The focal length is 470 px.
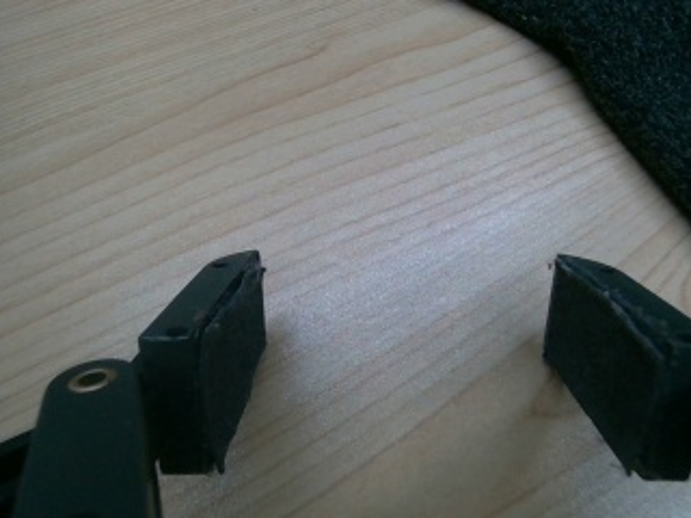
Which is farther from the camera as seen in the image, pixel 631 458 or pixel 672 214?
pixel 672 214

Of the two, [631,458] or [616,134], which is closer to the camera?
[631,458]

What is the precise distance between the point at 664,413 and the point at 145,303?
0.125m

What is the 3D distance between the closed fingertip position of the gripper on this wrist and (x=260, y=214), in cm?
8.2

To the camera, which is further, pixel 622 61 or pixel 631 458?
pixel 622 61

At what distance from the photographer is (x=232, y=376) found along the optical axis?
0.268 feet

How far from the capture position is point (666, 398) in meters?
0.071

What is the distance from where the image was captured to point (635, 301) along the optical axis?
84 mm

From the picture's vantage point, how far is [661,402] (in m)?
0.071

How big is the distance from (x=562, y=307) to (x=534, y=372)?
4.5 cm

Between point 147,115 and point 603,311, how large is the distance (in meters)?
0.185

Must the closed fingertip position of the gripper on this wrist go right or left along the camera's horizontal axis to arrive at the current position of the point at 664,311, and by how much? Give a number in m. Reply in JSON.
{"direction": "right", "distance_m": 0.042}

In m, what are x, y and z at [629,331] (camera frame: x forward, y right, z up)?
(0.079, 0.049, -0.012)

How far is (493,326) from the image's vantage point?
0.157m

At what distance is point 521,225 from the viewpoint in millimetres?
173

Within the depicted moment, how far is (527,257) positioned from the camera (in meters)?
0.168

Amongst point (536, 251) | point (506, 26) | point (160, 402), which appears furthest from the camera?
point (506, 26)

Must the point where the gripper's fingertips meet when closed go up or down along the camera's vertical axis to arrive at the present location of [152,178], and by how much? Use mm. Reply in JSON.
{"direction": "up", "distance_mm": 37}

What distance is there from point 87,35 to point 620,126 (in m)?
0.246

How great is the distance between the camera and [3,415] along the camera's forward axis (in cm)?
12.6

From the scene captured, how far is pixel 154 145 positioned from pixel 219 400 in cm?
13.8

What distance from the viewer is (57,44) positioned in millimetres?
210

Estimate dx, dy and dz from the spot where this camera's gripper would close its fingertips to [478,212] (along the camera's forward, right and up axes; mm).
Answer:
(65, 38, 25)

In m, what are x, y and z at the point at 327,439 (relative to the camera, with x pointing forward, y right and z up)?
(0.122, -0.005, -0.047)

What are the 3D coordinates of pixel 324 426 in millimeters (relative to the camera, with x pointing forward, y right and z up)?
(125, -5, -44)

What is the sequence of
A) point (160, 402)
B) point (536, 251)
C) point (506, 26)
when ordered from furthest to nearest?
point (506, 26) → point (536, 251) → point (160, 402)

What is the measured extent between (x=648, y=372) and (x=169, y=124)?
0.190 meters
